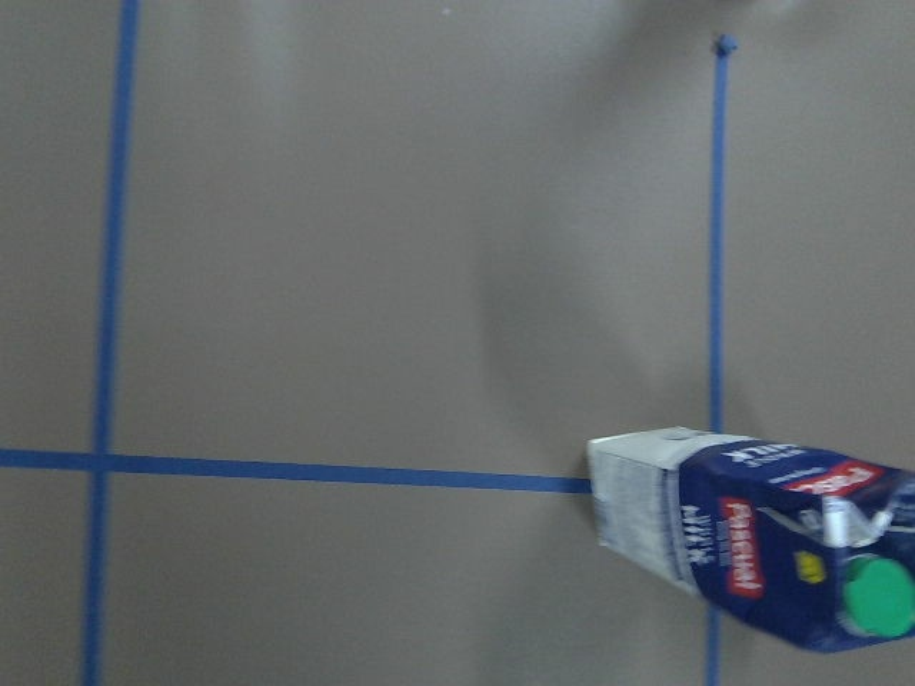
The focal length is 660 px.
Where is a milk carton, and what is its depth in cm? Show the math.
Pixel: (759, 536)
Edge pixels: (737, 618), (768, 442)
Apparent span = √((768 - 737)² + (618 - 442)²) = 179 px
Real span ≈ 8.2 cm
Depth = focal length · real span / apparent span = 660 · 8.2 / 179 = 30.2 cm
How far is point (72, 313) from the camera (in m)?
0.381
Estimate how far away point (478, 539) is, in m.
0.430
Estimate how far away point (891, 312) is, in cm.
51.0
